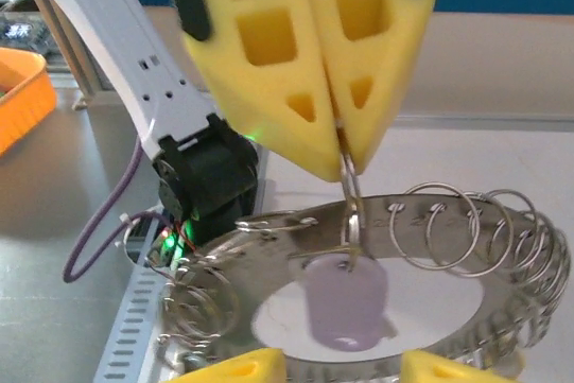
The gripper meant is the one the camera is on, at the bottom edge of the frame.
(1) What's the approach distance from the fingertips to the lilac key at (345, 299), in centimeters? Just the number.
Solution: 2.6
